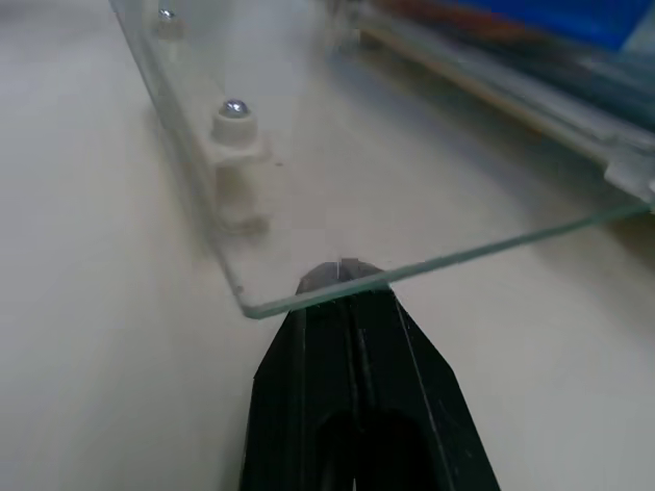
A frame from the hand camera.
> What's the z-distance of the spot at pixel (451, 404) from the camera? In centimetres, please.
around 6.1 cm
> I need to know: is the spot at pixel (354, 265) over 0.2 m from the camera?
nope
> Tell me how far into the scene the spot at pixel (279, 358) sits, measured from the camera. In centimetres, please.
around 6.7 cm
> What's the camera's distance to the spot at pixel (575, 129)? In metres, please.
around 0.150 m
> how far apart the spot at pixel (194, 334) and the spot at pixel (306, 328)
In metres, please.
around 0.057 m
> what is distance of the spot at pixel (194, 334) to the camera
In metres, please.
around 0.114 m
